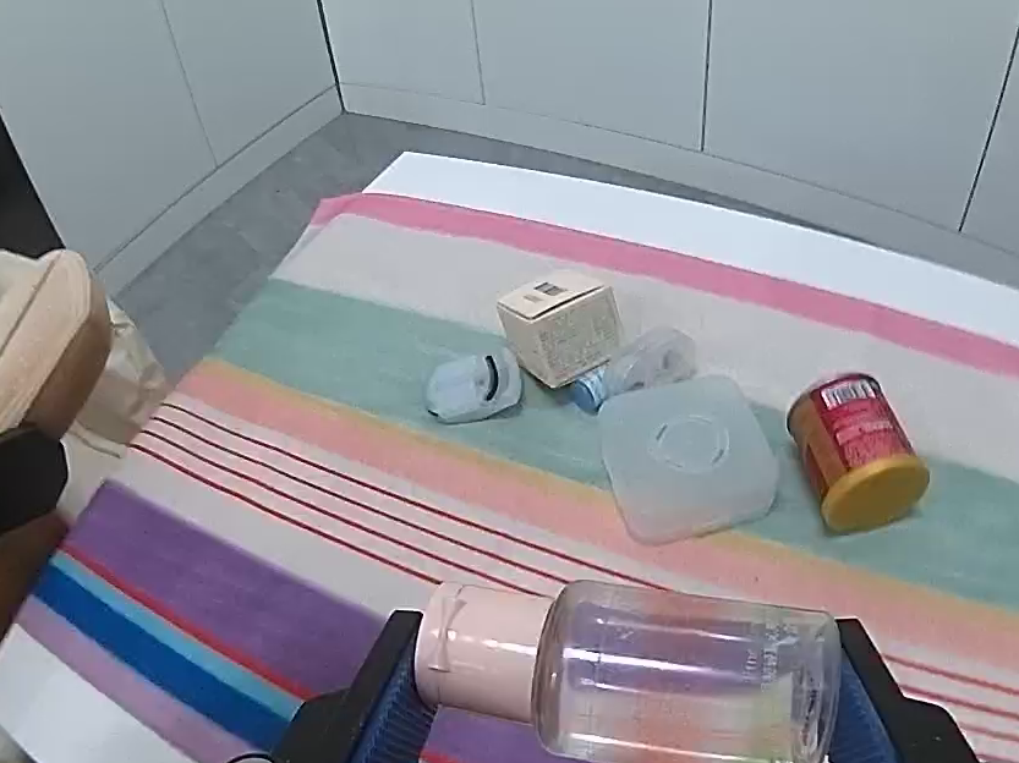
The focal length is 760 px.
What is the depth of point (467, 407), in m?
0.413
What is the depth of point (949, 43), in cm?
90.3
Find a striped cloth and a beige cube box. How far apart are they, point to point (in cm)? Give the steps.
Striped cloth: at (297, 500), depth ≈ 38.9 cm
Beige cube box: at (563, 324), depth ≈ 39.7 cm
Offset across the image ≈ 17.5 cm
Depth offset = 39.7 - 38.9 = 0.8 cm
Total distance = √(offset across the image² + depth offset²) = √(17.5² + 0.8²) = 17.5 cm
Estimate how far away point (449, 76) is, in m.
1.376
